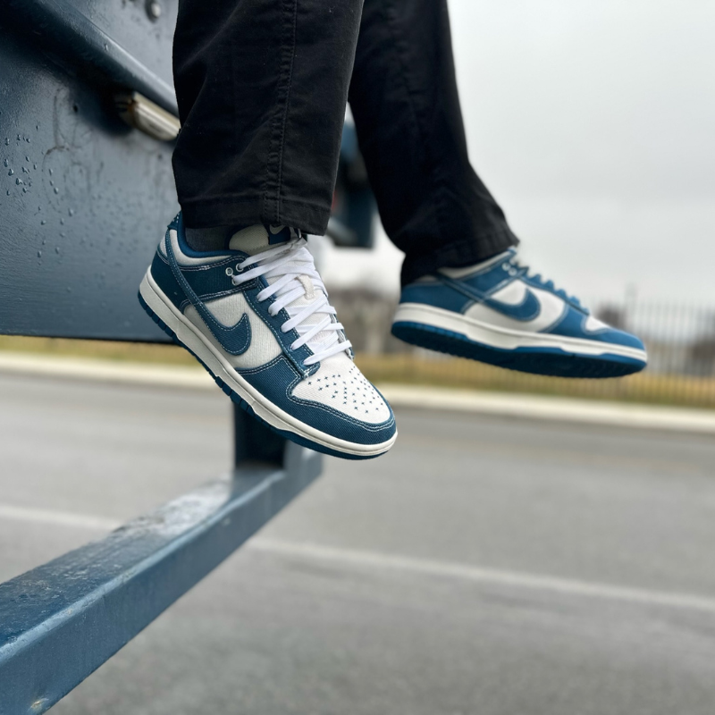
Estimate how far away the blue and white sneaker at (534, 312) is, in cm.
109.3
